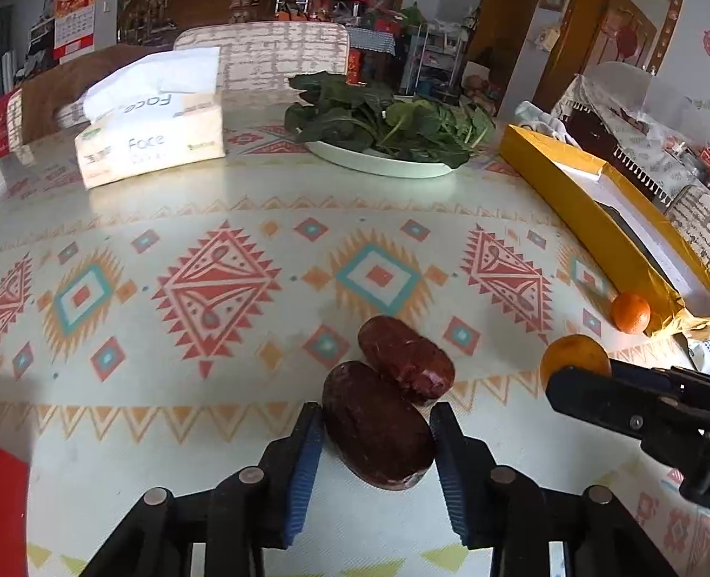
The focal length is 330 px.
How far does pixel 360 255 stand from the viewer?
0.200 m

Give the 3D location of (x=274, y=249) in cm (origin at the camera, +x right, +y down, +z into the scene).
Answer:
(-4.8, -2.4, 19.5)

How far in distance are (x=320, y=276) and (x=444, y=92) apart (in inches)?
149.21

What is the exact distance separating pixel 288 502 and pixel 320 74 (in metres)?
0.383

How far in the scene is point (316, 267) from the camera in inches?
7.41

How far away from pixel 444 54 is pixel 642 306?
391.3 centimetres

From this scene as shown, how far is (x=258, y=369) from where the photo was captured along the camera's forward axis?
14.0cm

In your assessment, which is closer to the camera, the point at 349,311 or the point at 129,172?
the point at 349,311

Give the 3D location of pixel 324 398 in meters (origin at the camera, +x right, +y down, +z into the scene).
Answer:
(-0.012, 0.041, 0.120)

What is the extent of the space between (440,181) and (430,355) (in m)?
0.212

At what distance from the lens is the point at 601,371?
0.102m

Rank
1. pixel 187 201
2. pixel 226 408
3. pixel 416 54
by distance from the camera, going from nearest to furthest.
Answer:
pixel 226 408 → pixel 187 201 → pixel 416 54

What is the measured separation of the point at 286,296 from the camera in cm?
17.1

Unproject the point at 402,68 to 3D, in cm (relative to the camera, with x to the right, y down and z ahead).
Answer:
(49.0, -256.4, 322.0)

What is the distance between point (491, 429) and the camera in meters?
0.133

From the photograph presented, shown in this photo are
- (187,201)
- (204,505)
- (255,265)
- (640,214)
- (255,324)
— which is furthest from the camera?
(640,214)

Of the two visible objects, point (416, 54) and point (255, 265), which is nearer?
point (255, 265)

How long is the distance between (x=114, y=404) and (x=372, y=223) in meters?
0.189

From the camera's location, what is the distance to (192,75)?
0.746 ft

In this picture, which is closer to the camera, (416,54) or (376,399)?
(376,399)

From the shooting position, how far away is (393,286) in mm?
185

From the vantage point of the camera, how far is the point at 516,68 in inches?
88.61

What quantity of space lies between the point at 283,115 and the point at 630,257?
0.401m
